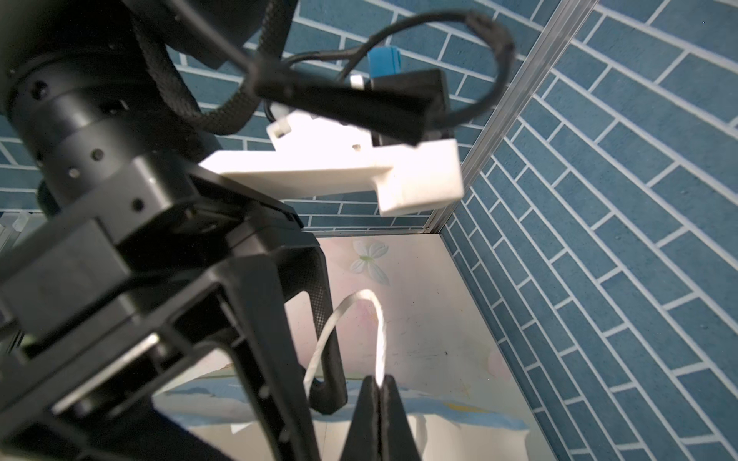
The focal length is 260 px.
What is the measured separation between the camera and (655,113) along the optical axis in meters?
0.329

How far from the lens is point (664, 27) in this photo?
0.319 meters

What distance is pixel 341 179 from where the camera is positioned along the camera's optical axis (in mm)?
103

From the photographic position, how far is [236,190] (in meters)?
0.090

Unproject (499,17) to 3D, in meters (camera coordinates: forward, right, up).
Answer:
(0.379, 0.186, 0.302)

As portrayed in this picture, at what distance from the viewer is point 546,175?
458 mm

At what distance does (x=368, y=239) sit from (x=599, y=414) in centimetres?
48.6

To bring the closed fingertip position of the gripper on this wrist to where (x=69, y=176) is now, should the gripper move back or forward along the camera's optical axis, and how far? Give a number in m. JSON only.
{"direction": "back", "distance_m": 0.020}

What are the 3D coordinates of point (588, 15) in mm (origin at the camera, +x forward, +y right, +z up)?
(388, 323, 314)

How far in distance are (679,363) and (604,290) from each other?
4.11 inches

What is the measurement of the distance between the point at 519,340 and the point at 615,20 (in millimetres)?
498

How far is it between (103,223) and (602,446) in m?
0.607

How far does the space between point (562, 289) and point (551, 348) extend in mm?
102

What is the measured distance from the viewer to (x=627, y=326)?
1.183 ft

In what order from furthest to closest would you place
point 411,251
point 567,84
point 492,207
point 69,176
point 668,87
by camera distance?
point 411,251 > point 492,207 > point 567,84 > point 668,87 > point 69,176

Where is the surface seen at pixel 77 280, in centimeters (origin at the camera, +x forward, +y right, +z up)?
(6.3, -7.2, -0.9)

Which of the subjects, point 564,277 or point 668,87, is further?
point 564,277

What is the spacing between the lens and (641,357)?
34.9cm

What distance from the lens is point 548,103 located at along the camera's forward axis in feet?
1.467

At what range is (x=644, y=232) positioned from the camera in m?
0.343

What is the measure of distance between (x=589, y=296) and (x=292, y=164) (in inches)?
19.41

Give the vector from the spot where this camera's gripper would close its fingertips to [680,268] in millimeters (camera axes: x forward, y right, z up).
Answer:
(219, 374, 18)

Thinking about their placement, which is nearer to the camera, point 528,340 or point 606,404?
point 606,404

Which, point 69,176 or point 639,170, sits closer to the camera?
point 69,176

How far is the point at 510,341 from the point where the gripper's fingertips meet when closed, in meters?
0.539

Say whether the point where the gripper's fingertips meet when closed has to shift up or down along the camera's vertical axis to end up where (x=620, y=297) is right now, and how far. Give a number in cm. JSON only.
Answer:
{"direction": "down", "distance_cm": 2.7}

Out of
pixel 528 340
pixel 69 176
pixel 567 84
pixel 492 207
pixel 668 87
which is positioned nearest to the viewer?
pixel 69 176
